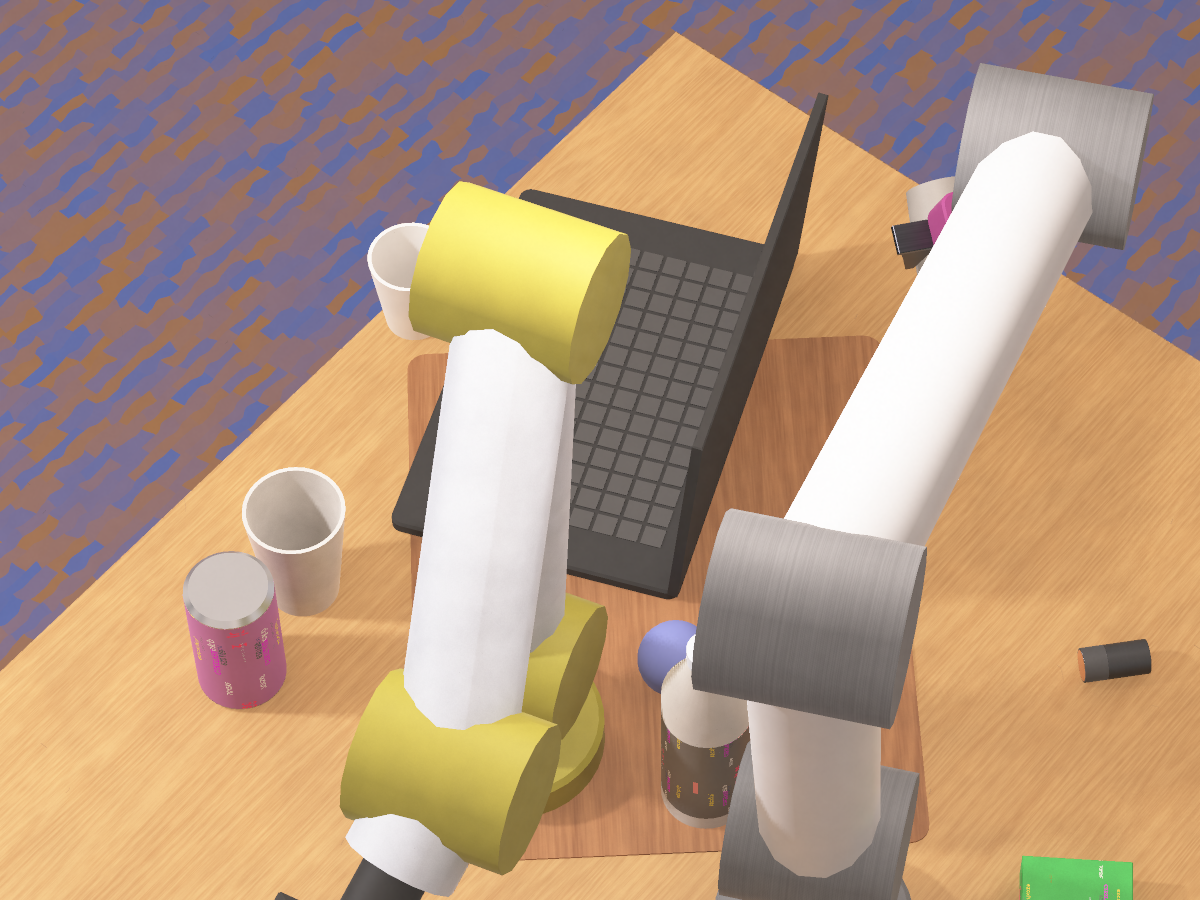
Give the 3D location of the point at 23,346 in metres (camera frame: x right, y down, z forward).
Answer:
(-0.582, -0.104, 4.103)

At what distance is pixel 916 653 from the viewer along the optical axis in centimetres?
302.2

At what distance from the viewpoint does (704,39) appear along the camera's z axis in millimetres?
4315

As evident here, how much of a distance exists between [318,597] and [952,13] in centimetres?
154.0

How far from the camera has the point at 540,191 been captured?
3.252 meters

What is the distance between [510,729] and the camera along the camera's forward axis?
2569 mm

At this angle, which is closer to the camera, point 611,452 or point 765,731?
point 765,731

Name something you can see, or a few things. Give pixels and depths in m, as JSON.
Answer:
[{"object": "cup", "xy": [298, 536], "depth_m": 3.053}, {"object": "battery", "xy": [1114, 660], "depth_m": 2.988}]

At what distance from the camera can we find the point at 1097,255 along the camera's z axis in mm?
4149

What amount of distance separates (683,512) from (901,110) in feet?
4.591

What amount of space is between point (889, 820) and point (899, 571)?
427mm

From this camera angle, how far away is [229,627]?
290.4 centimetres

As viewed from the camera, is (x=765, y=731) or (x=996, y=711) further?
(x=996, y=711)

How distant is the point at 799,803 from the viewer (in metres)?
2.568

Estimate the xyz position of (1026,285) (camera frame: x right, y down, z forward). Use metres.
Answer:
(0.270, -0.104, 2.578)

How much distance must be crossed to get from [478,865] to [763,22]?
1.898m

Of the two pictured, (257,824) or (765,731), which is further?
(257,824)

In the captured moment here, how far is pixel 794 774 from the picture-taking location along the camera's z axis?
8.245 feet
